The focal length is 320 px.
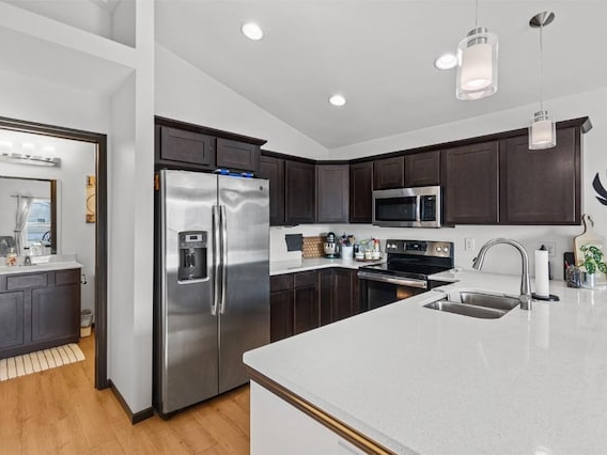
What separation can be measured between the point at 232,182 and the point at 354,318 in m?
1.53

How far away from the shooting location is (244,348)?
105 inches

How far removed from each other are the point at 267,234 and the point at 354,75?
5.24 feet

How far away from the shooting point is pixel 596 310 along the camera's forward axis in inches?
66.4

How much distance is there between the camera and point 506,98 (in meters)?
2.75

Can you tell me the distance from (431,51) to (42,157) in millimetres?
4150

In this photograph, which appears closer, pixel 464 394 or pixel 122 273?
pixel 464 394

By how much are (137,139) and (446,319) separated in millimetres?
2191

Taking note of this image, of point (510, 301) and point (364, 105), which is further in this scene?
point (364, 105)

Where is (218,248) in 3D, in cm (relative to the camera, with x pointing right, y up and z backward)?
(-65, -16, -245)

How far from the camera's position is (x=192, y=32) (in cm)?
273

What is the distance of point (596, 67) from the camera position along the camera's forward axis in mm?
2300

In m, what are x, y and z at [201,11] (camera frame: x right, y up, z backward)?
(-0.80, 1.68, -2.47)

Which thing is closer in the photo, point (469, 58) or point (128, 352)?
point (469, 58)

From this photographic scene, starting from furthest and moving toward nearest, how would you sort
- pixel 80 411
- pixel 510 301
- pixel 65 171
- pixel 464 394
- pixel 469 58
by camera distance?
pixel 65 171 > pixel 80 411 > pixel 510 301 > pixel 469 58 > pixel 464 394

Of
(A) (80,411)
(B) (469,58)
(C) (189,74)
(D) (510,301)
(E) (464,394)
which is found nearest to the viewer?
(E) (464,394)

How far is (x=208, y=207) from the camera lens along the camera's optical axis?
2.40 metres

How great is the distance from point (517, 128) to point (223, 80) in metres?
2.81

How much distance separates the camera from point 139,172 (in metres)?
2.19

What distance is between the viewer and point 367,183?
3.66 m

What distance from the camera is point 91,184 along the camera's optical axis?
391cm

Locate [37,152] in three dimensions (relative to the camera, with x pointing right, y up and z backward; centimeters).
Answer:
(-302, 86, -357)

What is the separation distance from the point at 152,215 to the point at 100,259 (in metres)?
0.79
